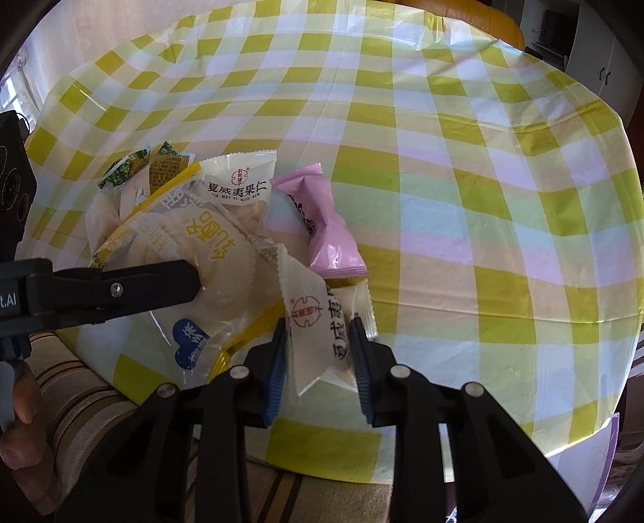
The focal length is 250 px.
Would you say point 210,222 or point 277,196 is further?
point 277,196

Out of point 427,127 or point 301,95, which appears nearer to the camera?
point 427,127

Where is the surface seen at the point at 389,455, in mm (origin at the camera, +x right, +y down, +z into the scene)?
(35, 98, 97)

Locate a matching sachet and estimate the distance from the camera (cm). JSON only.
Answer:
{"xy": [242, 189], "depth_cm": 15.1}

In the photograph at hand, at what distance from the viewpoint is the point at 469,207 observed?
0.18 m

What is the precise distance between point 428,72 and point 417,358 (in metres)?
0.41

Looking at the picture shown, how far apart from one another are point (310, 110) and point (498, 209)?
232 millimetres

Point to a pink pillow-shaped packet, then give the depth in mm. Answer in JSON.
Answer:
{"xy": [330, 237], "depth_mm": 135}

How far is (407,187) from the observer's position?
187 mm

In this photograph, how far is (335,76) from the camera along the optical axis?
0.30 m

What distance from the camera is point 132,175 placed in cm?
18.0

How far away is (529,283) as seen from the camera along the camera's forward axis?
143mm

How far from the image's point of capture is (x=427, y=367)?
0.12 meters

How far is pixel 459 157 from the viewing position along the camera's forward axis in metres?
0.21

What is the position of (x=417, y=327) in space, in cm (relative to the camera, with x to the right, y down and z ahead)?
(5.5, 3.6, 13.2)

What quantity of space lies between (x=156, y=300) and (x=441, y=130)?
1.007 feet

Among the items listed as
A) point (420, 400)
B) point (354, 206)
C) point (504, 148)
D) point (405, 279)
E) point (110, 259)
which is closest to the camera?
point (420, 400)

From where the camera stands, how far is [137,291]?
74mm

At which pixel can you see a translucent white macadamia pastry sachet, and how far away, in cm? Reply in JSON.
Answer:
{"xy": [318, 334], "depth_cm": 9.1}

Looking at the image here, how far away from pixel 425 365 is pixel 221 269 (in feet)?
0.38

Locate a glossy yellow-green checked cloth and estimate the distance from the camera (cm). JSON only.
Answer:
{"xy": [443, 181], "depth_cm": 19.3}
